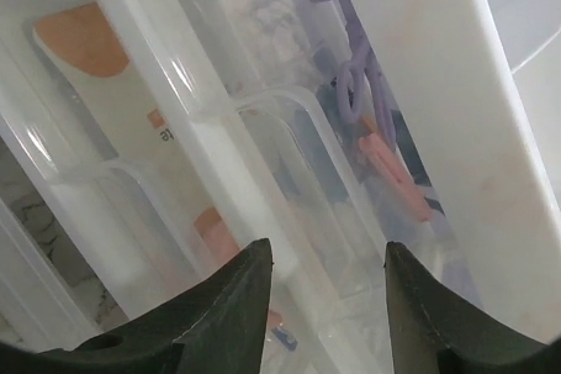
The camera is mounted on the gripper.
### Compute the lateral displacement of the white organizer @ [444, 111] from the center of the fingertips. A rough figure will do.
3 cm right

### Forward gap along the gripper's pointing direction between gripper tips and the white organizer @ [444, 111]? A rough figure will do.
1 cm

